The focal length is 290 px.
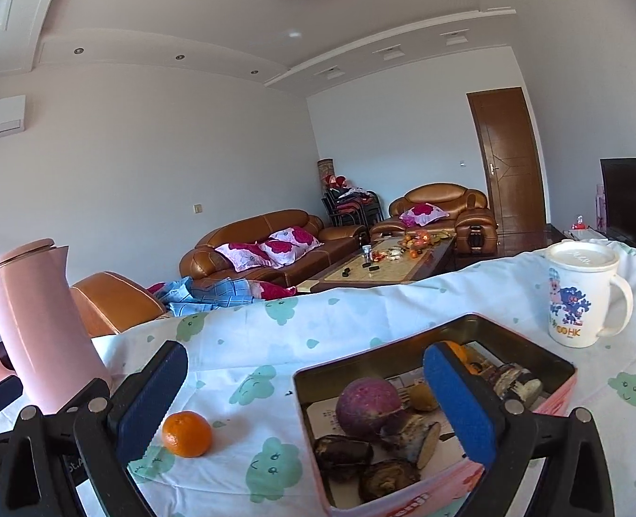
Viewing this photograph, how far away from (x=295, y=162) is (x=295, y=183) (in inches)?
14.25

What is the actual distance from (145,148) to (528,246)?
4463 millimetres

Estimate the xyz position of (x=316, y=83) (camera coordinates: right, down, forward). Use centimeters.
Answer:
(0.8, -278.3, 397.4)

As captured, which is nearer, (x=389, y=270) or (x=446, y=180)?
(x=389, y=270)

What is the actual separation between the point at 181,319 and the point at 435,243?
204.4 centimetres

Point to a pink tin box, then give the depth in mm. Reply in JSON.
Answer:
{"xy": [432, 491], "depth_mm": 108}

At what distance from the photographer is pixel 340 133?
14.547 ft

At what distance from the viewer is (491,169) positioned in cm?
346.1

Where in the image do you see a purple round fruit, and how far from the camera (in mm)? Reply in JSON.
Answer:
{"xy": [369, 404], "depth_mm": 183}

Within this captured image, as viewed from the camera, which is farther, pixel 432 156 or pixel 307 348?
pixel 432 156

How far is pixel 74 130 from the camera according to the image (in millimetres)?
1650

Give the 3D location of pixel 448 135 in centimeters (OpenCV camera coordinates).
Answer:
(191.4, -178.1, 362.3)

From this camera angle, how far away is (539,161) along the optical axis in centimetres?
304.5

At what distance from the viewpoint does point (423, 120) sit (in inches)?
147.14

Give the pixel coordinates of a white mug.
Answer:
(582, 298)

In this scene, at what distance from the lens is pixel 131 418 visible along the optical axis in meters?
0.059

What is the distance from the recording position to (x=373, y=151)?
4233 mm

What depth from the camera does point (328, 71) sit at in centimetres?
362.5

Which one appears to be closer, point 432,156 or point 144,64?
point 144,64

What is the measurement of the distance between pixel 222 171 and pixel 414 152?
8.987ft
